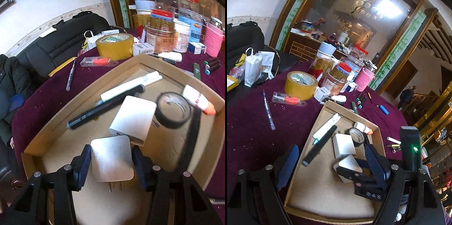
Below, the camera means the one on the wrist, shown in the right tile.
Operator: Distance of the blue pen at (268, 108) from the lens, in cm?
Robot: 22.3 centimeters.
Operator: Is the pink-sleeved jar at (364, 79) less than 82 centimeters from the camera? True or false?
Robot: true
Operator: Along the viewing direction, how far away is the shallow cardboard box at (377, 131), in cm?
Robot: Somewhere near 35.2 centimeters.
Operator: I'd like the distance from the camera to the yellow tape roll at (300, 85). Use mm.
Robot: I'd estimate 292 millimeters.
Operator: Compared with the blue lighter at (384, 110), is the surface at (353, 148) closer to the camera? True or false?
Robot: true
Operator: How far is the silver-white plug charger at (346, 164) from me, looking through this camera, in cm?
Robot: 20.1 centimeters or so.
